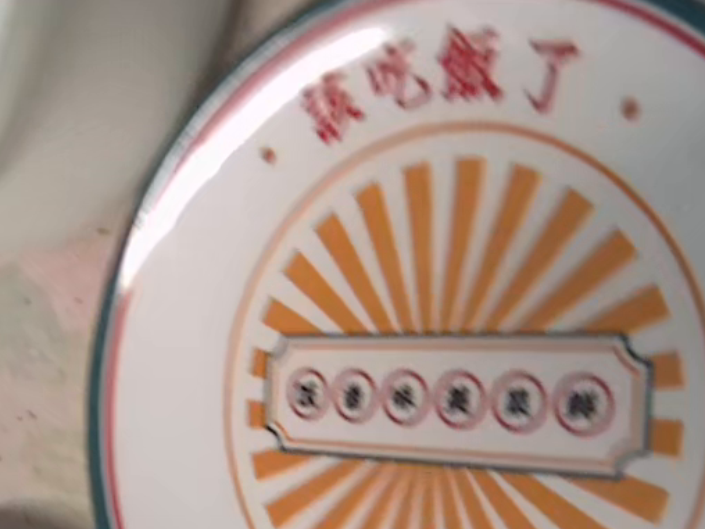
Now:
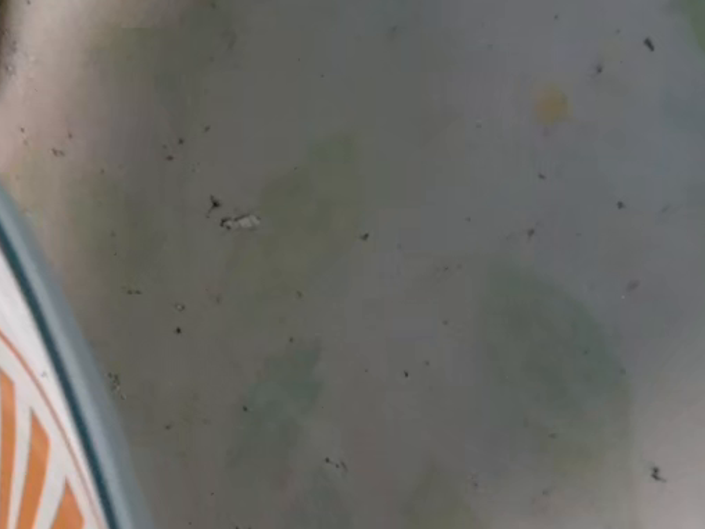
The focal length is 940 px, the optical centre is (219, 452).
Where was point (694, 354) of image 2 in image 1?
out of view
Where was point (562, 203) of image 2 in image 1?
out of view
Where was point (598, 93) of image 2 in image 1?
out of view
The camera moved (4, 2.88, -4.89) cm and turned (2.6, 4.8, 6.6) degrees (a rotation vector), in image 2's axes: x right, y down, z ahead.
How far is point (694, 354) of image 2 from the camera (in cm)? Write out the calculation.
Match in image 1: out of view, so can't triangulate
Depth ≈ 19.7 cm
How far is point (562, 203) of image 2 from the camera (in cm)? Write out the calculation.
Match in image 1: out of view, so can't triangulate
Depth ≈ 20.9 cm
